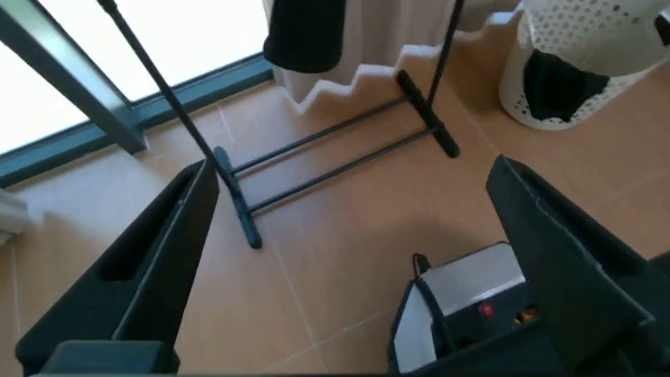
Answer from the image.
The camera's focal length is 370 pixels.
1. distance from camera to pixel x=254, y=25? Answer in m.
About 1.291 meters from the camera.
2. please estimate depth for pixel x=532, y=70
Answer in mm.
Roughly 1079 millimeters.
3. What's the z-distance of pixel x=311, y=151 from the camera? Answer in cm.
Somewhere near 131.8 centimeters.
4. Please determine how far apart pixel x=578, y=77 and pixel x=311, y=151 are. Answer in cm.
I'd say 83.9 centimeters.
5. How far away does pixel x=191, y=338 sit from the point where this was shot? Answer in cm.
Its depth is about 108.1 centimeters.
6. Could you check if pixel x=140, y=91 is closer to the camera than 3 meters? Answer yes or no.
Yes
